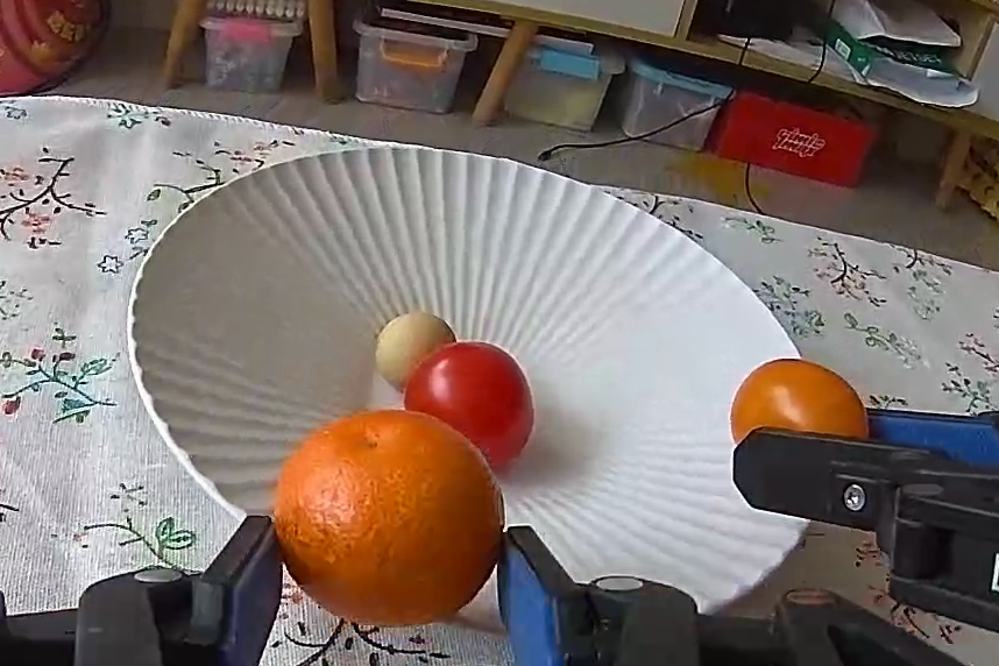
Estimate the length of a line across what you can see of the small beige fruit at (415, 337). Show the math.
Actual size ~ 2.5 cm
Opposite edges: (378, 370), (438, 317)
Apparent size = sqrt((438 - 378)**2 + (370 - 317)**2) = 80 px
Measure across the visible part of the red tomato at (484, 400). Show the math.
Actual size ~ 3.7 cm
Opposite edges: (425, 359), (531, 432)
Apparent size = sqrt((531 - 425)**2 + (432 - 359)**2) = 129 px
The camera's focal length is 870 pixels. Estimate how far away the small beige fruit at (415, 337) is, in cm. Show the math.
Distance = focal length * actual size / apparent size = 870 * 2.5 / 80 = 27.2 cm
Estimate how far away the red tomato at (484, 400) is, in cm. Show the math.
Distance = focal length * actual size / apparent size = 870 * 3.7 / 129 = 25.0 cm
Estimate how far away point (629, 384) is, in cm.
28.2
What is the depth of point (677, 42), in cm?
109.9
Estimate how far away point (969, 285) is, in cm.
44.5
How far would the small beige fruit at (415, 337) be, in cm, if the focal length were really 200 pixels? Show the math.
Distance = focal length * actual size / apparent size = 200 * 2.5 / 80 = 6.2 cm
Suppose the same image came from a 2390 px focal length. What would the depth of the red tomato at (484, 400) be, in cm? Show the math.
Distance = focal length * actual size / apparent size = 2390 * 3.7 / 129 = 68.6 cm
